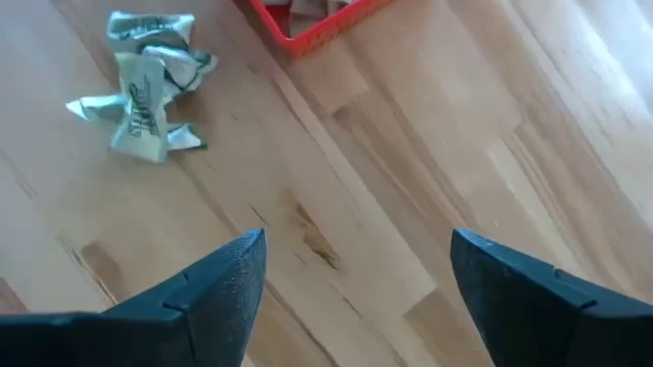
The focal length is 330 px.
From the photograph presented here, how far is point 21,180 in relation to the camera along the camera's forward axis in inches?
8.17

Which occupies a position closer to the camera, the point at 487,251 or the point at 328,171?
the point at 487,251

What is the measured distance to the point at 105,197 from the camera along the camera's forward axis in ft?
0.70

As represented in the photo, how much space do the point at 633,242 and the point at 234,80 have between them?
0.32m

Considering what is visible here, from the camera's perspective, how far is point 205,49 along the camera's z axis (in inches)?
8.84

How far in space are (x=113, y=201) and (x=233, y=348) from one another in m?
0.18

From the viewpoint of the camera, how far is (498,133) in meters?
0.25

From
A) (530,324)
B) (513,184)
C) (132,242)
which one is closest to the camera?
(530,324)

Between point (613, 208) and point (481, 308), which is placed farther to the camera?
point (613, 208)

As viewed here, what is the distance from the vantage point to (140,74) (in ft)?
0.62

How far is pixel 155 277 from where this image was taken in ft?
0.70

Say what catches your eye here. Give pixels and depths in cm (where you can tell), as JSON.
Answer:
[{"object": "basket", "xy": [317, 24]}, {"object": "sachets", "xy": [143, 97], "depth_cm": 19.2}]

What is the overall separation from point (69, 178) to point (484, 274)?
0.24 meters

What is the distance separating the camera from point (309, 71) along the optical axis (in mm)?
232

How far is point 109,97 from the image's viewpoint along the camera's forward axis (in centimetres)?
20.7

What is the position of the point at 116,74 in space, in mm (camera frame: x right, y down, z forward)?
(-141, -73, 217)

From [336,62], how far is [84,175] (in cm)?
18.3

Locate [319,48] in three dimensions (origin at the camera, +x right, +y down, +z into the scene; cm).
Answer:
(-0.8, -9.6, 23.4)
